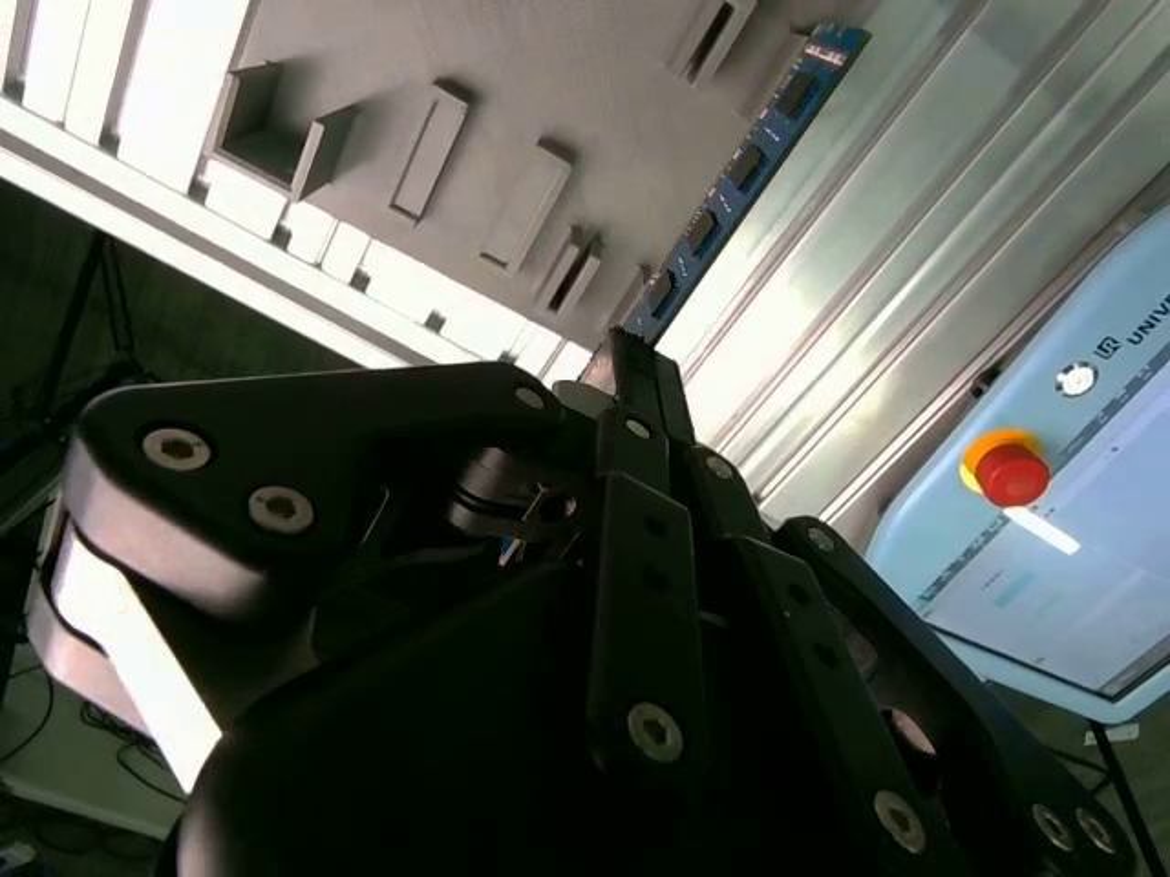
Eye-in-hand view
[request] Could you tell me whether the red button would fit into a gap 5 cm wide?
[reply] Yes
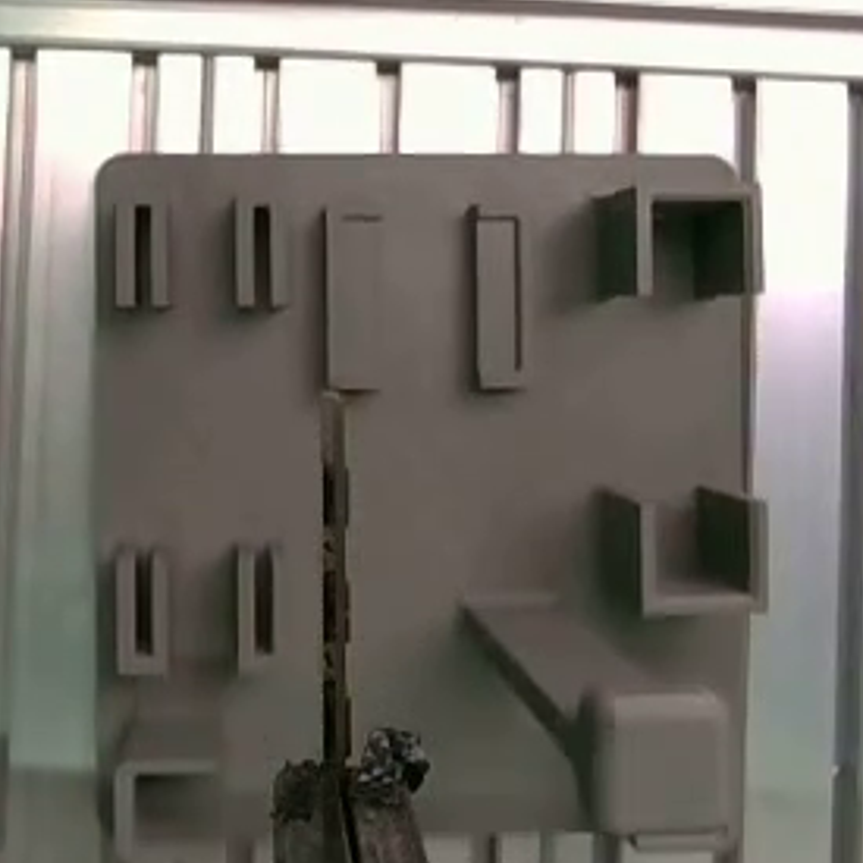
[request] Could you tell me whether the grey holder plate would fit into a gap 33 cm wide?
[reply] Yes
